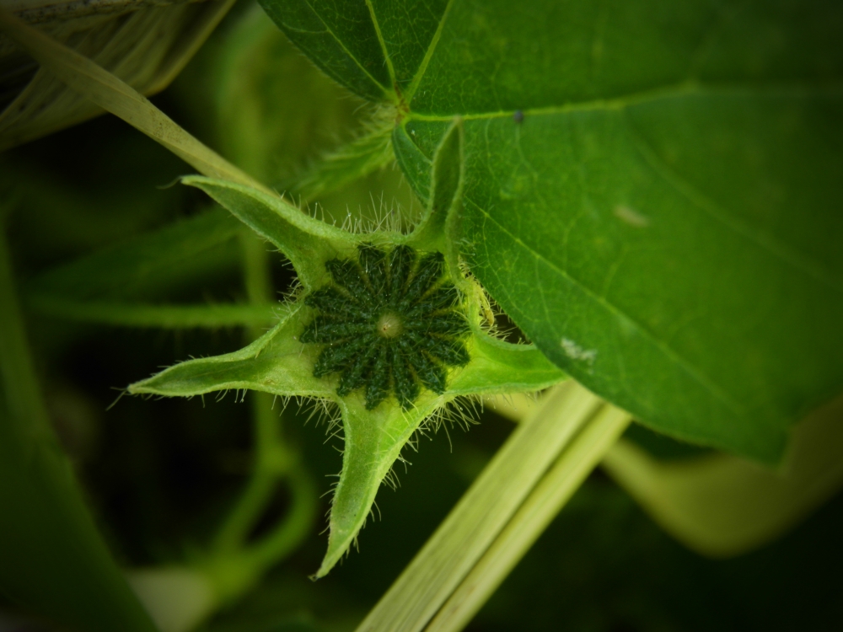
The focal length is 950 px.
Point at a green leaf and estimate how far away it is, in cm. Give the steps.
Position in the image: (145, 260)
Opposite edges: (29, 294), (243, 228)
Apparent size = √((243 − 29)² + (294 − 228)²) = 224 px
Physical size ≈ 1.7 cm
Distance = focal length × physical size ÷ apparent size = 950 × 1.7 ÷ 224 = 7.2 cm
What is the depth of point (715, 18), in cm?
4.2
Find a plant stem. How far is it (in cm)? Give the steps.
Position in the image: (153, 313)
Opposite edges: (27, 304), (276, 318)
Apparent size = √((276 − 27)² + (318 − 304)²) = 249 px
Physical size ≈ 1.9 cm
Distance = focal length × physical size ÷ apparent size = 950 × 1.9 ÷ 249 = 7.2 cm
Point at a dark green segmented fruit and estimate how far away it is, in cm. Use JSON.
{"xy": [388, 324], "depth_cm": 5.8}
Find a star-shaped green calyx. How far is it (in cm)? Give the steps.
Position in the image: (367, 334)
Opposite edges: (317, 573), (455, 121)
Apparent size = √((455 − 317)² + (573 − 121)²) = 473 px
Physical size ≈ 2.7 cm
Distance = focal length × physical size ÷ apparent size = 950 × 2.7 ÷ 473 = 5.4 cm
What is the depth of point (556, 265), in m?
0.050
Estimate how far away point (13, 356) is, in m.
0.070
